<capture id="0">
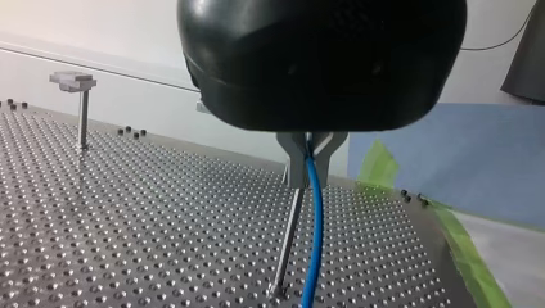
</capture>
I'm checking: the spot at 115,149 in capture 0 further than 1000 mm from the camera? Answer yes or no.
no
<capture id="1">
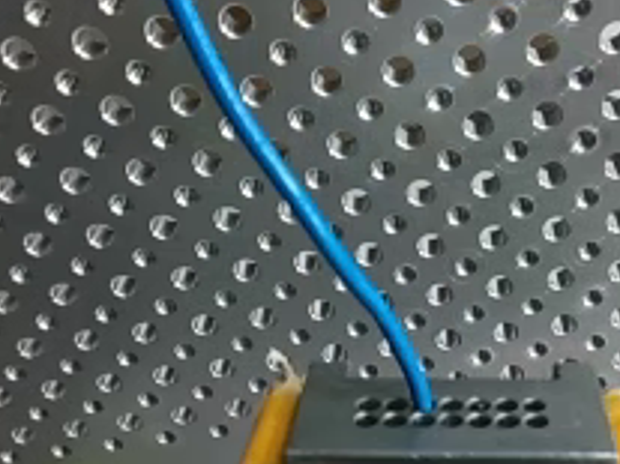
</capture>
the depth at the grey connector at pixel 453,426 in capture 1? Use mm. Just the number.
106
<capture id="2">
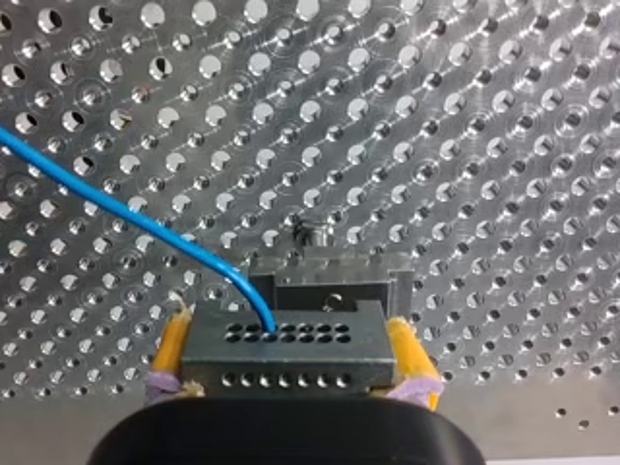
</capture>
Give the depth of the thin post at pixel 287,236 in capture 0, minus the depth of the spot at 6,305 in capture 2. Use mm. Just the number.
53
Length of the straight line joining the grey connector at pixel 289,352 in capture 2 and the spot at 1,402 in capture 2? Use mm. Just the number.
272
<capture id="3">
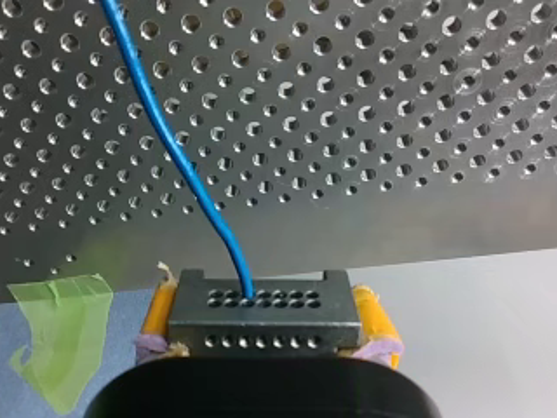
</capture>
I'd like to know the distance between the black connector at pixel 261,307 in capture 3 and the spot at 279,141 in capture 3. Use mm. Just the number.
187
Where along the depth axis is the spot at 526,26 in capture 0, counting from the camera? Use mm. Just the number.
1189
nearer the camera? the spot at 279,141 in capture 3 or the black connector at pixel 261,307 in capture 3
black connector at pixel 261,307 in capture 3
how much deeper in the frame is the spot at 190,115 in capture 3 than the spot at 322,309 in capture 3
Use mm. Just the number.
164
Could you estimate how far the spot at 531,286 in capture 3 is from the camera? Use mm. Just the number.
492
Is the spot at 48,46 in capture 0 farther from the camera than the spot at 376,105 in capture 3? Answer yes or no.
yes
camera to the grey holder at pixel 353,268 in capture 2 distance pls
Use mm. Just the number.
153
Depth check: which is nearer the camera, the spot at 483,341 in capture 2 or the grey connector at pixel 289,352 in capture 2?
grey connector at pixel 289,352 in capture 2
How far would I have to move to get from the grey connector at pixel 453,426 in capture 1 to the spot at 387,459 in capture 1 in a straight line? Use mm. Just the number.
9
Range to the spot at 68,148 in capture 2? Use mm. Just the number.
249
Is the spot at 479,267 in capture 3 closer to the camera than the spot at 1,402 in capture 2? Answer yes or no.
no
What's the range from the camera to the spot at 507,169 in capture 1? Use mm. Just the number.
265
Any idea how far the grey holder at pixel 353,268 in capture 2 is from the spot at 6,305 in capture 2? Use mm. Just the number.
212
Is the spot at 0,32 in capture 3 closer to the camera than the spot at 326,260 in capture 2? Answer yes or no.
no
